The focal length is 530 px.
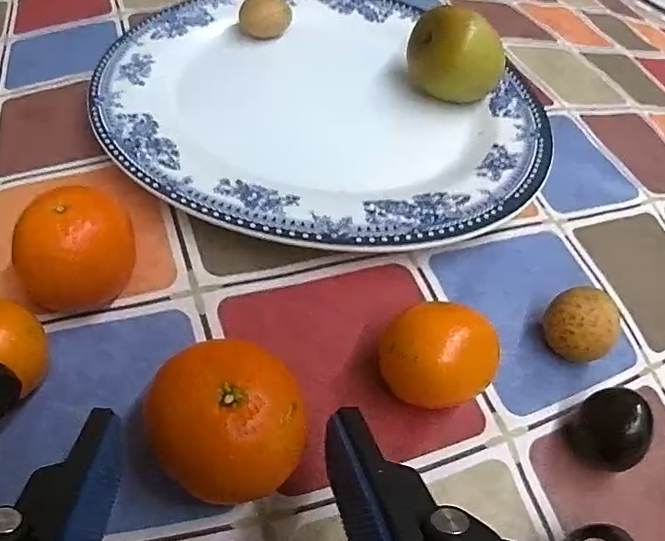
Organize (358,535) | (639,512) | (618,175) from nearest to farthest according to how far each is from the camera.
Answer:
(358,535)
(639,512)
(618,175)

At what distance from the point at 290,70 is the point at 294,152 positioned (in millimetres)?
66

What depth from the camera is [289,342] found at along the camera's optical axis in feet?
0.522

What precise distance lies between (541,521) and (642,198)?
0.588 feet

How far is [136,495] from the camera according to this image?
0.402ft

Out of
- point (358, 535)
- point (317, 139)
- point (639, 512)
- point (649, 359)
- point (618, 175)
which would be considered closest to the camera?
point (358, 535)

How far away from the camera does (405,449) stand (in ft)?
0.469

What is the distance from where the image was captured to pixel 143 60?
23.1cm

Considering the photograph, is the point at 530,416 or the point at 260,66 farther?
the point at 260,66

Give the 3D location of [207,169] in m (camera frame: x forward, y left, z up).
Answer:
(0.187, 0.045, 0.037)

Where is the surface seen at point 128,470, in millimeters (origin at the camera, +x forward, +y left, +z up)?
(126, 53, -54)

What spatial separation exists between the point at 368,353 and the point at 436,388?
0.031m

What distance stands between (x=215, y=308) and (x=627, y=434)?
0.134m

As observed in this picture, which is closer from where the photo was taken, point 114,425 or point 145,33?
point 114,425

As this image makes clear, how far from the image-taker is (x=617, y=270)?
202 millimetres

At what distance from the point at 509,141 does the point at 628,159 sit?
3.69 inches

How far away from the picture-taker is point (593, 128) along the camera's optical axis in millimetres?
270

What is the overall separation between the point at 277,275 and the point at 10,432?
9.8 cm

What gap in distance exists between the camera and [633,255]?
0.210 metres

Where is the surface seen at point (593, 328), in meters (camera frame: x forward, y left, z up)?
(0.156, -0.086, -0.018)

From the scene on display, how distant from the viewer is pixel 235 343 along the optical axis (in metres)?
0.125

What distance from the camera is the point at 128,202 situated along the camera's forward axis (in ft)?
0.608

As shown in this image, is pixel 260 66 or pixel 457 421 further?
pixel 260 66
